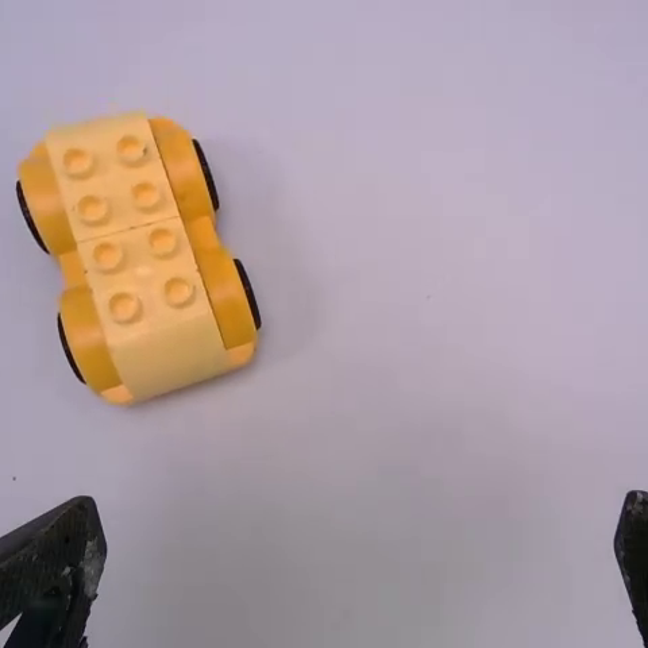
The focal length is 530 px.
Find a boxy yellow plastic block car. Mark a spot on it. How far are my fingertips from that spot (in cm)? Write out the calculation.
Where the fingertips would meet: pixel (361, 524), depth ≈ 9.5 cm
Boxy yellow plastic block car: pixel (159, 316), depth ≈ 15.8 cm
Ahead = object depth - fingertip depth = 15.8 - 9.5 = 6.3 cm
Right of the fingertips ≈ -6.0 cm
Down from the fingertips ≈ -3.9 cm
Straight-line distance = √(ahead² + right² + down²) = √(6.3² + (-6.0)² + (-3.9)²) = 9.5 cm
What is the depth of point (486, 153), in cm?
23.7
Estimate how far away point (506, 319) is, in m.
0.222
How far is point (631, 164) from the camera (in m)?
0.251
